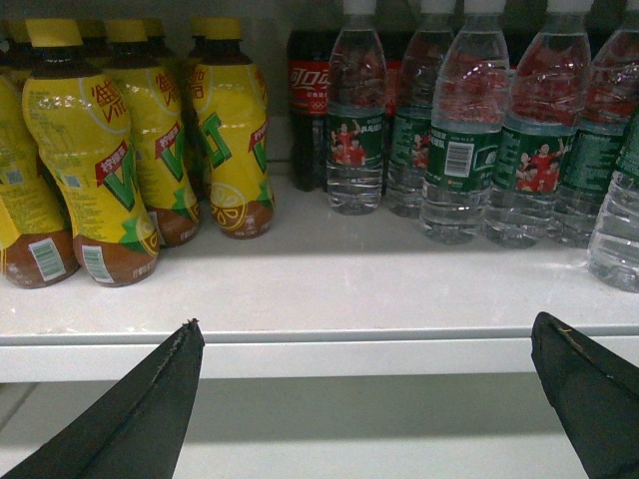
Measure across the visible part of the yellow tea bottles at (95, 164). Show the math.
Real span: about 19.9 cm
Opposite edges: (40, 19), (139, 280)
Span in pixels = sqrt((139 - 40)^2 + (280 - 19)^2) = 279 px
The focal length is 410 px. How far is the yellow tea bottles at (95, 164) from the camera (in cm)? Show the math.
Distance = focal length * real span / span in pixels = 410 * 19.9 / 279 = 29.2 cm
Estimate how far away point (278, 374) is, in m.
0.31
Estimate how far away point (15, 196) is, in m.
0.30
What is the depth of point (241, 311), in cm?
32.3
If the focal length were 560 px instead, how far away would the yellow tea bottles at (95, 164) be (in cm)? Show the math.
Distance = focal length * real span / span in pixels = 560 * 19.9 / 279 = 39.9 cm
